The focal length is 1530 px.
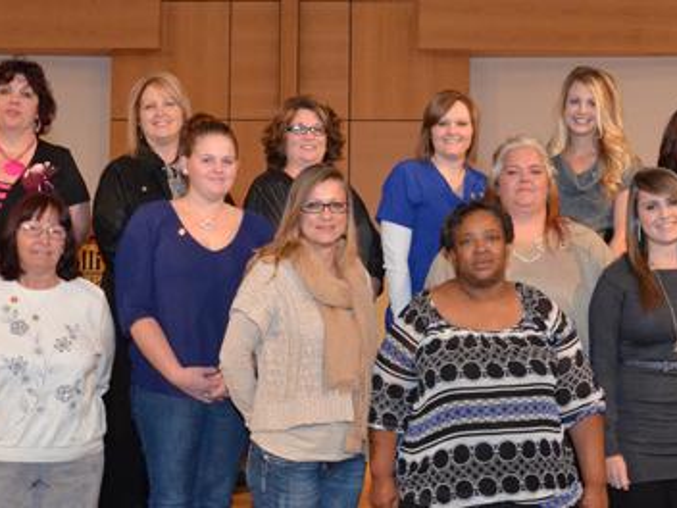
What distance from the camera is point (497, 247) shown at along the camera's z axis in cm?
360

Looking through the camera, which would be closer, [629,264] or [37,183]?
[629,264]

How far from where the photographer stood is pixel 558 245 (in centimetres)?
408

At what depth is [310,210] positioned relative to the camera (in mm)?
3892

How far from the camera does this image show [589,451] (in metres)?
3.62

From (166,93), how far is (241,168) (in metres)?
6.34

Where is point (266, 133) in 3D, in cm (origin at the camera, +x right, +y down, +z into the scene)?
(-22, -37, 471)

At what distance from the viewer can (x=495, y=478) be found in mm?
3505

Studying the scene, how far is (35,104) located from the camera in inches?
185

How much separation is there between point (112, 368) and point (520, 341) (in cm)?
132

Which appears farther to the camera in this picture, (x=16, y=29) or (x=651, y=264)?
(x=16, y=29)

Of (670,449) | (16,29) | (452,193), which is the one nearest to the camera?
(670,449)

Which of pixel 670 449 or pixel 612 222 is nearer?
pixel 670 449

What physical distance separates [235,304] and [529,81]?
794 centimetres

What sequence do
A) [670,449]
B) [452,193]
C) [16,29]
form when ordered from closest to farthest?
[670,449] < [452,193] < [16,29]

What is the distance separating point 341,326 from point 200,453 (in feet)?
1.85

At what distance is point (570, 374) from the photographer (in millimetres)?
3606

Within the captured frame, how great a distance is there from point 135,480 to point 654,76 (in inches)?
301

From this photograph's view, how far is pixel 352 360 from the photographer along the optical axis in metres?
3.83

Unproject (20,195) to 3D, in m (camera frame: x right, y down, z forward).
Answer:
(-0.94, -0.17, 4.56)

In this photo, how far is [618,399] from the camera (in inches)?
147

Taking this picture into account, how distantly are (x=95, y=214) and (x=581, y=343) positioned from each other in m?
1.51

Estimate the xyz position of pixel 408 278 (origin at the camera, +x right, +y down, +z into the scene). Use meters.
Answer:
(0.20, 0.07, 4.43)
